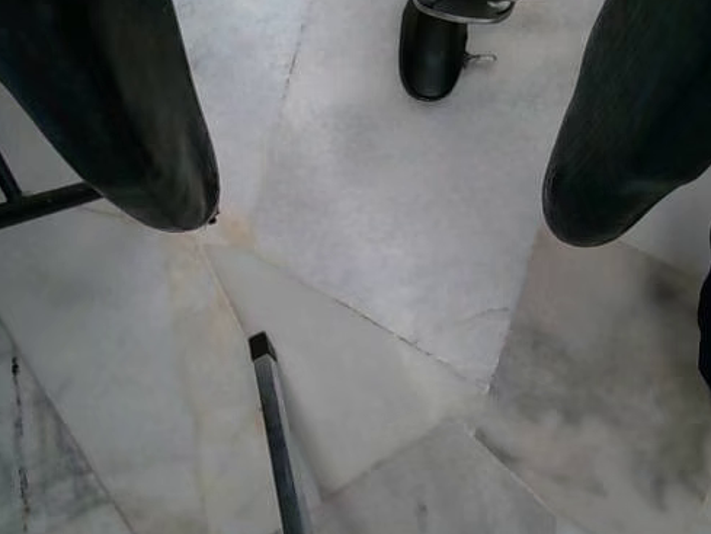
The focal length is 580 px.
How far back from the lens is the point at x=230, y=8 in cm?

62.9

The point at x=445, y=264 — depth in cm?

66.5

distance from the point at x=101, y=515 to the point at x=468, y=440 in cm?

45.7

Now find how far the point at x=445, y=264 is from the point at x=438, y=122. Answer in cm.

15.8

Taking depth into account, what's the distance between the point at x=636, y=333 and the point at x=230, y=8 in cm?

59.0

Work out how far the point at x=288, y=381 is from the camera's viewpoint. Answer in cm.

68.6

